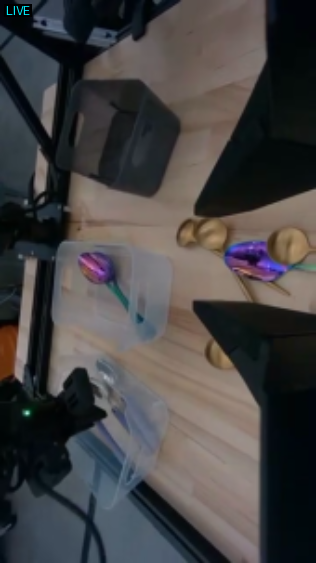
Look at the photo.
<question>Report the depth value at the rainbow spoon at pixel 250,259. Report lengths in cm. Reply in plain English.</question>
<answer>Its depth is about 31.0 centimetres.</answer>
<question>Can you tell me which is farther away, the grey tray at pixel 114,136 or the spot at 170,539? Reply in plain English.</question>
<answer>It would be the grey tray at pixel 114,136.</answer>
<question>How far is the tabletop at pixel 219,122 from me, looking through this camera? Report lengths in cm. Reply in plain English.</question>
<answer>36.9 centimetres from the camera.</answer>
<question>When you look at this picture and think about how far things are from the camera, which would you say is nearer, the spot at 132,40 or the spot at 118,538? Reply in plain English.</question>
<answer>the spot at 132,40</answer>
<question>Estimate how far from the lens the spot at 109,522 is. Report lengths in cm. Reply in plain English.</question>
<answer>About 186.3 centimetres.</answer>
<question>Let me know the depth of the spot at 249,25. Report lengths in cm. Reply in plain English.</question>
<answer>Around 34.6 centimetres.</answer>
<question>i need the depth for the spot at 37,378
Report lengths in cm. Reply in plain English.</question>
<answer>Close to 65.6 centimetres.</answer>
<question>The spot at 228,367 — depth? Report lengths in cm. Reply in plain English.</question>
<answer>That's 34.0 centimetres.</answer>
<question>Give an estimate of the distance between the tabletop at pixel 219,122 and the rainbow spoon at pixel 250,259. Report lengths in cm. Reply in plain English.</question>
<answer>~19.3 centimetres</answer>
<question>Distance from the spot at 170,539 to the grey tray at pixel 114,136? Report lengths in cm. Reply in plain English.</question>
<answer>Roughly 62.8 centimetres in a straight line.</answer>
